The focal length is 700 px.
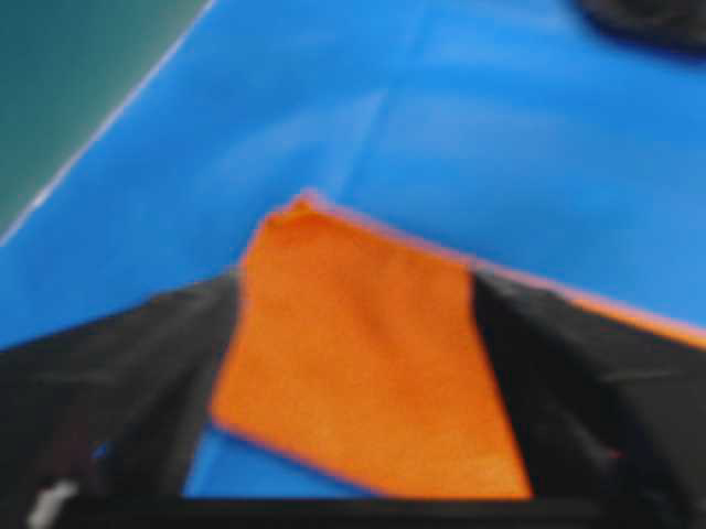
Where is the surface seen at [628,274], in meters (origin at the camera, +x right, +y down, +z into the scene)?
(0.163, 0.008, 0.396)

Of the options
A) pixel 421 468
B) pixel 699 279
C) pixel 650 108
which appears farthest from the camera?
pixel 650 108

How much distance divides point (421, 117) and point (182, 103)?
6.43 inches

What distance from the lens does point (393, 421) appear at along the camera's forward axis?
13.03 inches

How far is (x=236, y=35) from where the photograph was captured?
1.742ft

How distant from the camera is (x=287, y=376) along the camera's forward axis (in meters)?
0.35

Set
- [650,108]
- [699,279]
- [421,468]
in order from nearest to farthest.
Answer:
[421,468], [699,279], [650,108]

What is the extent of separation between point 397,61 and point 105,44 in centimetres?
20.7

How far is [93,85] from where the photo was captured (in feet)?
1.53

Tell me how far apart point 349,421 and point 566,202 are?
0.664ft

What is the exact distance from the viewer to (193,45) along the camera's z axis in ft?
1.71

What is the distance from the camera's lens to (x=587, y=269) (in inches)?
15.65

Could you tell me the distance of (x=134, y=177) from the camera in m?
0.43

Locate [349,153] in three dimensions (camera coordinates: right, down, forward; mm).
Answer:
(6, -69, 452)

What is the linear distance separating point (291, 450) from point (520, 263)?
6.65 inches

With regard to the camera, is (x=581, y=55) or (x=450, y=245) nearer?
(x=450, y=245)

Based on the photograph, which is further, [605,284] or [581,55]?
[581,55]

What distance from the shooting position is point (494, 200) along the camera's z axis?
1.410 feet

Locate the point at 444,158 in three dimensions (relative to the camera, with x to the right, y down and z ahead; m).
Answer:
(0.067, -0.066, 0.453)

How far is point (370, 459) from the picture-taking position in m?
0.32

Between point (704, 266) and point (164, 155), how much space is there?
13.01 inches

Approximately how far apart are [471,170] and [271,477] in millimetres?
233
